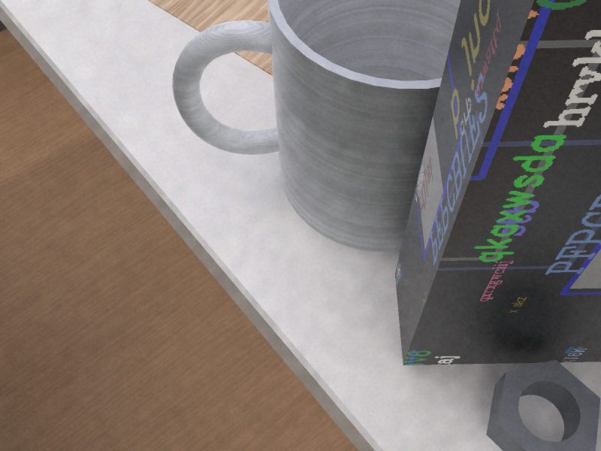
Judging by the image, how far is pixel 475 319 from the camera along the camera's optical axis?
21.7 centimetres

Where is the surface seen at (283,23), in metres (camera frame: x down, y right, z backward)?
(-0.061, -0.005, -0.207)

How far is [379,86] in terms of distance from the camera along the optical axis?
194mm

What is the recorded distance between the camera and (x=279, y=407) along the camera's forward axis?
3.427 feet

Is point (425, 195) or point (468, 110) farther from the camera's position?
point (425, 195)

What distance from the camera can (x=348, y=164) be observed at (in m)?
0.232

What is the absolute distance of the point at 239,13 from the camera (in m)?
0.348

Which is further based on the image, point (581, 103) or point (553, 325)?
point (553, 325)

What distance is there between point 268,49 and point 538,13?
0.133 m

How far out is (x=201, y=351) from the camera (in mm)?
1090

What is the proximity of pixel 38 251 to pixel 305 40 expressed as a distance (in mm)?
1027

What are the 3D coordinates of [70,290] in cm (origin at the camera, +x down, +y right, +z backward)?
(10.8, -38.3, -114.6)

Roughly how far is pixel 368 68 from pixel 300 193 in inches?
2.86

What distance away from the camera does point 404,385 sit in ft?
0.831

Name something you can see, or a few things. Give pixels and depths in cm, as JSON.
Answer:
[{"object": "mug", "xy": [335, 109], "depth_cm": 21.1}]

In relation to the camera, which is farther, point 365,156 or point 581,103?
point 365,156

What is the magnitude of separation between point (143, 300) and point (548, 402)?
0.954m

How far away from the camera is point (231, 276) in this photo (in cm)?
27.8
